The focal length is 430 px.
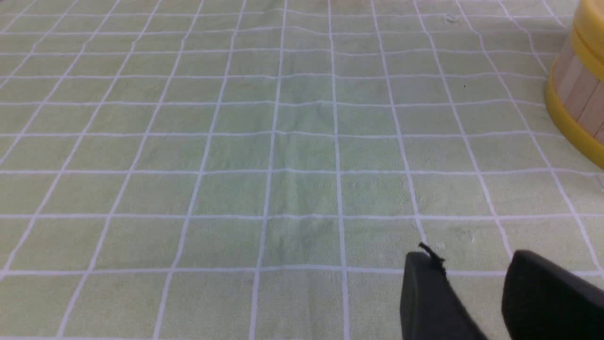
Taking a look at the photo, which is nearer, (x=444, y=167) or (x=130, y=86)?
(x=444, y=167)

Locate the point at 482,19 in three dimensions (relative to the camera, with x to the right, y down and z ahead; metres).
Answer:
(0.208, -0.181, 0.498)

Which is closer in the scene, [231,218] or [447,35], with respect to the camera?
[231,218]

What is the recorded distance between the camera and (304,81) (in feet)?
1.361

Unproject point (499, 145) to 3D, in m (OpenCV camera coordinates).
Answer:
(0.155, -0.024, 0.340)

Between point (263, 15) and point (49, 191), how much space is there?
0.322 m

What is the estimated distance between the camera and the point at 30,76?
0.429m

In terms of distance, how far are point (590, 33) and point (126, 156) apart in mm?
351

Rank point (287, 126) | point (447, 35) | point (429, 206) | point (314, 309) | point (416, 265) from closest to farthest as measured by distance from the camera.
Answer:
point (416, 265) → point (314, 309) → point (429, 206) → point (287, 126) → point (447, 35)

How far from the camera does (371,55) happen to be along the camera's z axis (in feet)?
1.465

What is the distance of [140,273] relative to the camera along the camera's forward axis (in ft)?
0.855

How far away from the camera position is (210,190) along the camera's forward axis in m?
0.311

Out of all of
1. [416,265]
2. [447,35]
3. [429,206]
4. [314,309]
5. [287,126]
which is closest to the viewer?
[416,265]

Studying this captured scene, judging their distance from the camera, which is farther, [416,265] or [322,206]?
[322,206]

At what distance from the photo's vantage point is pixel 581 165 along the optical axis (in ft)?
1.057

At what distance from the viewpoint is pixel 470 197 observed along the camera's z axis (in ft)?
0.985

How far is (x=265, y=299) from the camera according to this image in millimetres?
247

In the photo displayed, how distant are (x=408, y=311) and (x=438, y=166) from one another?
0.237 metres

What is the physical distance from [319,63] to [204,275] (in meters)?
0.264

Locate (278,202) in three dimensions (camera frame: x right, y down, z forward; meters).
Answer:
(-0.018, 0.019, 0.300)

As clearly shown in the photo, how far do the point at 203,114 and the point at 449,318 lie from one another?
329 millimetres

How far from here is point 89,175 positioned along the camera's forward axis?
324 millimetres

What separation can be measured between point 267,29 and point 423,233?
32.1 cm
